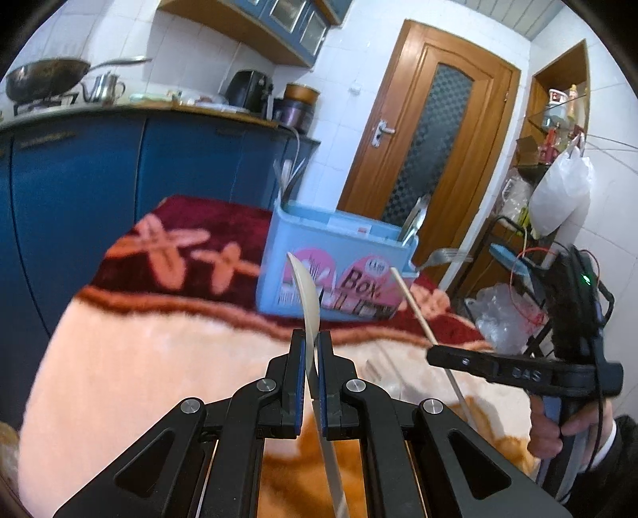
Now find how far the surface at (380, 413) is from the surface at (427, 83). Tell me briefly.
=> roughly 168 centimeters
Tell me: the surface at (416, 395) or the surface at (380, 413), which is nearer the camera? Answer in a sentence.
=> It looks like the surface at (380, 413) is nearer.
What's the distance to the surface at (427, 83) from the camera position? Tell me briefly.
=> Roughly 104 centimeters.
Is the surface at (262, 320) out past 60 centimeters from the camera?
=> no
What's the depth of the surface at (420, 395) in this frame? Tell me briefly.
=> Approximately 21 centimeters.
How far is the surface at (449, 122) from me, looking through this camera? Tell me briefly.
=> Close to 113 centimeters.
